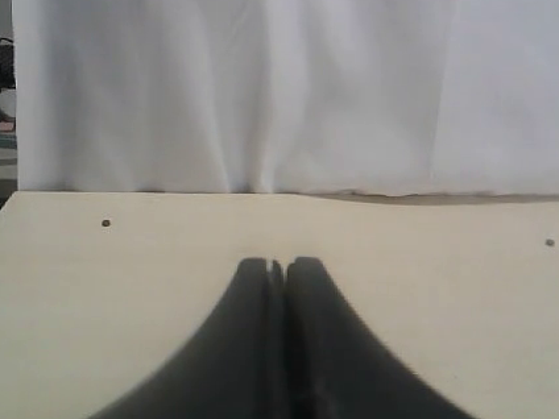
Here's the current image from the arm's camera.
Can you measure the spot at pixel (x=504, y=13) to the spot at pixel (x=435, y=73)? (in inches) 3 in
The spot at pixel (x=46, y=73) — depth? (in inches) 26 in
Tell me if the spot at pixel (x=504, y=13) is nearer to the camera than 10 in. no
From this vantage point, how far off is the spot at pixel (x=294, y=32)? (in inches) 25 in
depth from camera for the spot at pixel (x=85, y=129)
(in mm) 680 mm
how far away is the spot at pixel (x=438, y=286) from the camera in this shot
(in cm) 56 cm
